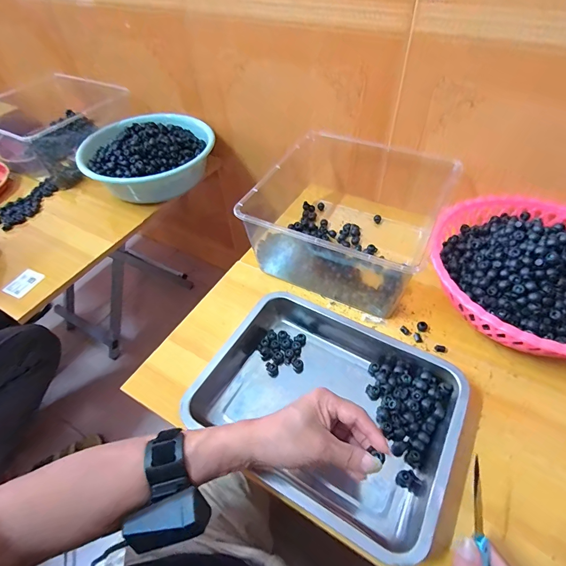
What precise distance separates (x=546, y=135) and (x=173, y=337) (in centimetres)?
66.4

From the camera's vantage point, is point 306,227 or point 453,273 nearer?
point 453,273

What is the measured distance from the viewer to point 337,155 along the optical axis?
0.738 m

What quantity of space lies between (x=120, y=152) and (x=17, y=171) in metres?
0.374

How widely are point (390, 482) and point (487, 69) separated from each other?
1.972 feet

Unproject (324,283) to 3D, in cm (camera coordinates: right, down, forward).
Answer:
(6.9, 0.0, 57.4)

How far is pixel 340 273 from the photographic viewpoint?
1.957 ft

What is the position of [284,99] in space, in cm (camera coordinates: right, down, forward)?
(0.4, -38.0, 71.9)

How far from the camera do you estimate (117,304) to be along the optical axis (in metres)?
1.046

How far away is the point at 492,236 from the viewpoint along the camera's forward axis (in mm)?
544

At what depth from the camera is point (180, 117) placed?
857 millimetres

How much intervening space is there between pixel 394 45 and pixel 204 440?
25.12 inches

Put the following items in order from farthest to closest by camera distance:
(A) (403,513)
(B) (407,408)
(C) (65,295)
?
(C) (65,295), (B) (407,408), (A) (403,513)

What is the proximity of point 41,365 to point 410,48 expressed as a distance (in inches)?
38.48

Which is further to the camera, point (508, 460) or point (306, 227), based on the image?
point (306, 227)

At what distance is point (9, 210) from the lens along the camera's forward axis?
0.781 metres

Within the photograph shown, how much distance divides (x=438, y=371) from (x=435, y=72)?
0.465m

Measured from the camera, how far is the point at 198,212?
1182 mm

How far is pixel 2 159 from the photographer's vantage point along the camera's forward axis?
0.902m

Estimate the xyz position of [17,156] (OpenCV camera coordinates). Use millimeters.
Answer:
(-684, -326, 895)

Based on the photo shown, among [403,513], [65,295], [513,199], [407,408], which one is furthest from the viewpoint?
[65,295]

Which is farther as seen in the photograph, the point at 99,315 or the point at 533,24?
the point at 99,315

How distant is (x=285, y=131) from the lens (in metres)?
0.755
